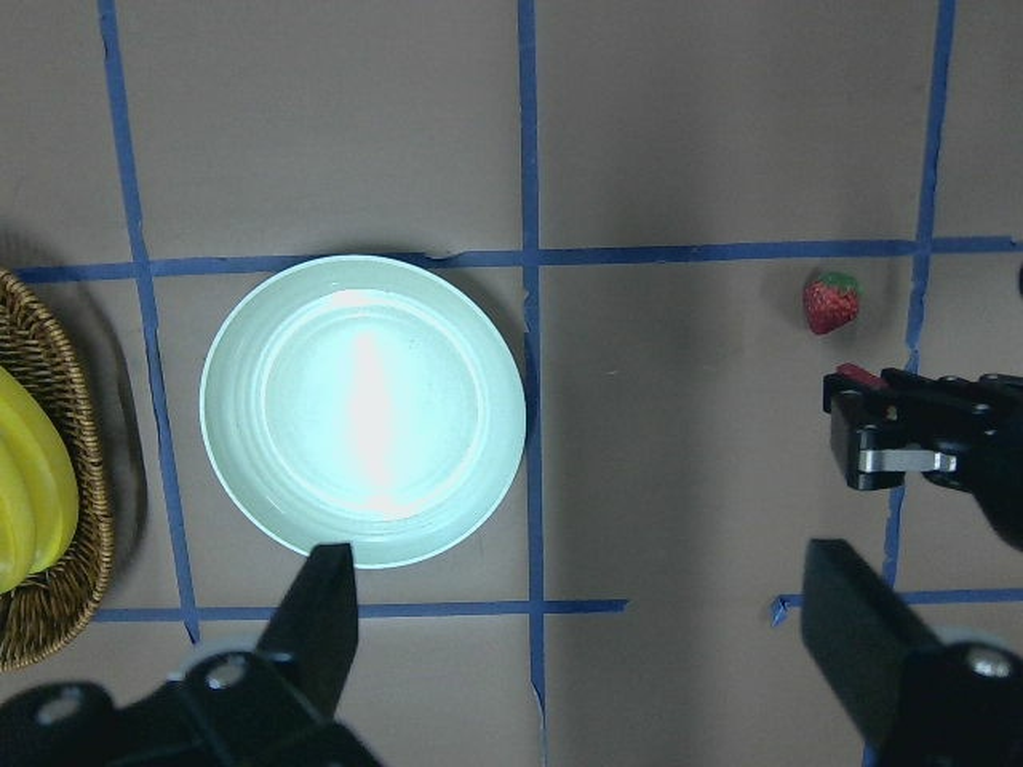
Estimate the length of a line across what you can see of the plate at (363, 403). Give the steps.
Actual size ≈ 19.7 cm
Edges: (203, 371), (521, 448)
Apparent size = √((521 − 203)² + (448 − 371)²) = 327 px
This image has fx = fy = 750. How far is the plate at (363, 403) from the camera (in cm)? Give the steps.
Depth = focal length × actual size ÷ apparent size = 750 × 19.7 ÷ 327 = 45.2 cm
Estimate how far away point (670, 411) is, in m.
0.476
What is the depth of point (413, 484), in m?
0.480
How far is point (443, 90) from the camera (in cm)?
43.3
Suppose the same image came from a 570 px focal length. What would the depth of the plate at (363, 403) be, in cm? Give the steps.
Depth = focal length × actual size ÷ apparent size = 570 × 19.7 ÷ 327 = 34.3 cm
